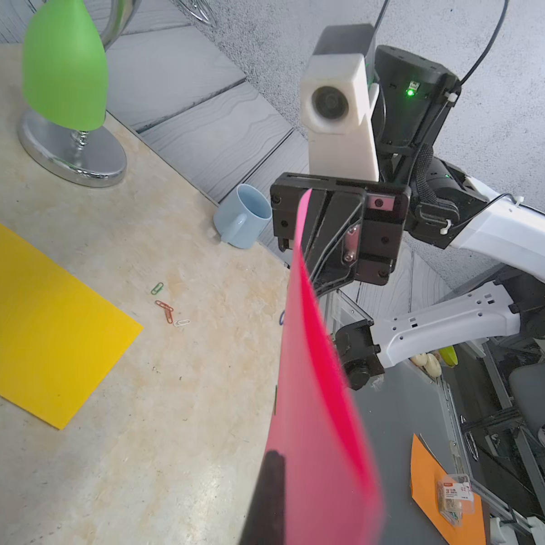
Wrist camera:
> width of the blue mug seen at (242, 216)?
About 9.4 centimeters
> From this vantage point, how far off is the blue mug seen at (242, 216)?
About 57.9 centimeters
